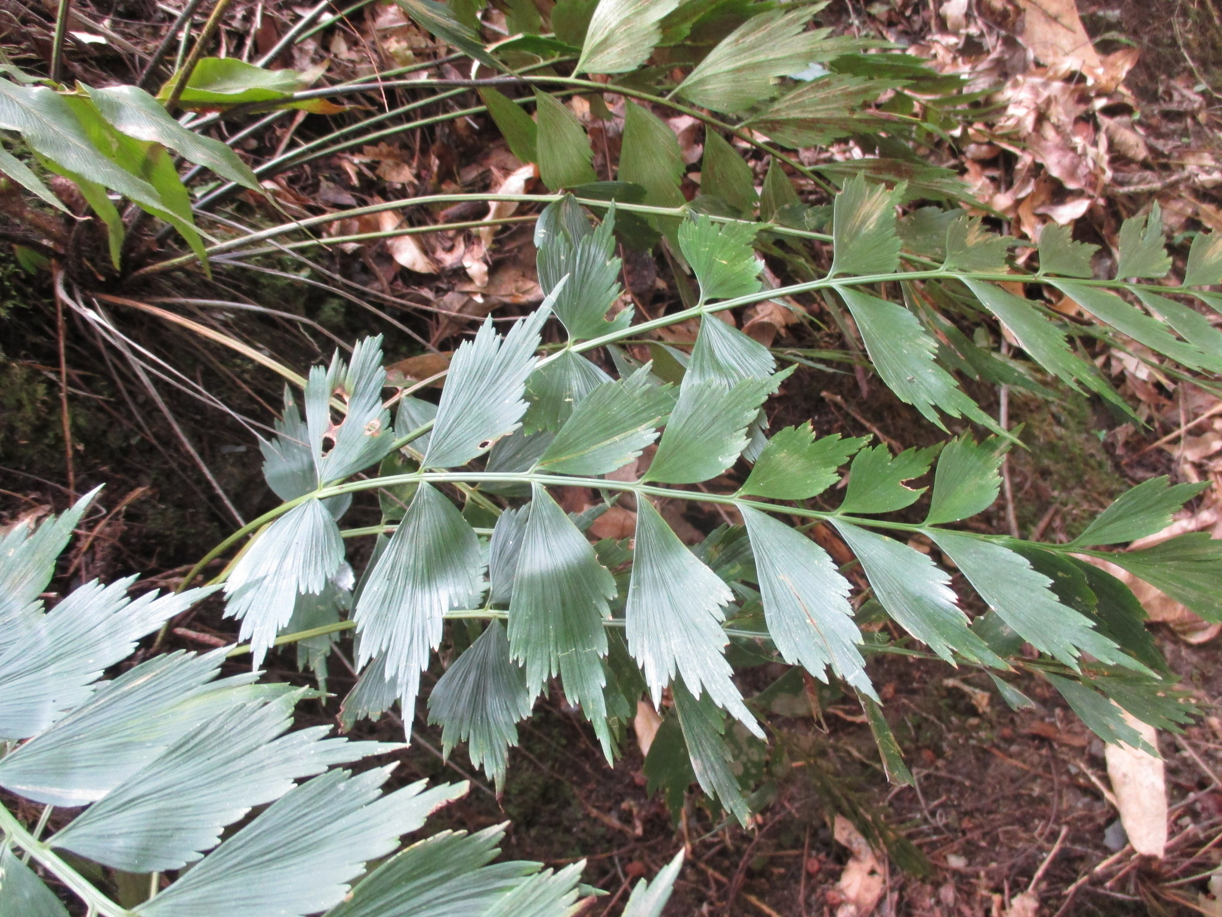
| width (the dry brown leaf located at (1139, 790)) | 3.0 cm |
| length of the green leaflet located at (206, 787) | 8.8 cm |
